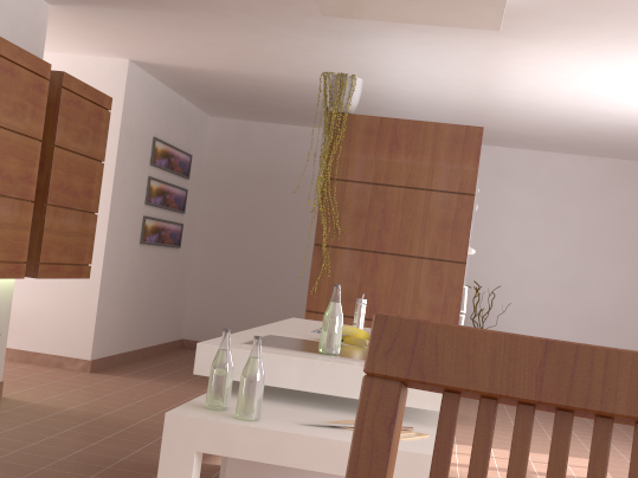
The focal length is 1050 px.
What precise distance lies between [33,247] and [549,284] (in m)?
6.24

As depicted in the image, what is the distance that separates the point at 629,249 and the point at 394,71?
14.1ft

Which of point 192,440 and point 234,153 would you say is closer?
point 192,440

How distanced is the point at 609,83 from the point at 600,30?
1430 mm

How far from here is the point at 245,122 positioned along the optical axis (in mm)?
11170

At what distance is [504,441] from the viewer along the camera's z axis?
7.54m

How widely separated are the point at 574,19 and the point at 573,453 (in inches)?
129

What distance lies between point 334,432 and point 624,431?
6.86 m

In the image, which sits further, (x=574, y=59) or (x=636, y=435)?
(x=574, y=59)

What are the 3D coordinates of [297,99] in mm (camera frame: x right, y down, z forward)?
(-192, -1228, 9300)

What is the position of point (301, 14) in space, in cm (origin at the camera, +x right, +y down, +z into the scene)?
(-11, -129, 606)

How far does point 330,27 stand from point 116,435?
2.70m

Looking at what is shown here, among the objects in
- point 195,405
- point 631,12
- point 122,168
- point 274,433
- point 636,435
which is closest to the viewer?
point 636,435

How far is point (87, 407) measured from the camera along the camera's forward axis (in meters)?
6.53

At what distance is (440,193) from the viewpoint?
20.4 feet

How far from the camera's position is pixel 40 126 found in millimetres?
5695

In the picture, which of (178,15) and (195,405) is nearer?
(195,405)

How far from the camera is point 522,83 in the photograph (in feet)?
24.1

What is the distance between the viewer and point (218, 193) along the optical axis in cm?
1117

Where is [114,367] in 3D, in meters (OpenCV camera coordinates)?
(-1.73, 1.08, 8.73)

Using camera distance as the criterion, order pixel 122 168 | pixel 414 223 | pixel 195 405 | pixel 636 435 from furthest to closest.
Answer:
pixel 122 168
pixel 414 223
pixel 195 405
pixel 636 435

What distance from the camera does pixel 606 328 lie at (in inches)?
420

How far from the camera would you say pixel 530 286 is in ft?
35.3
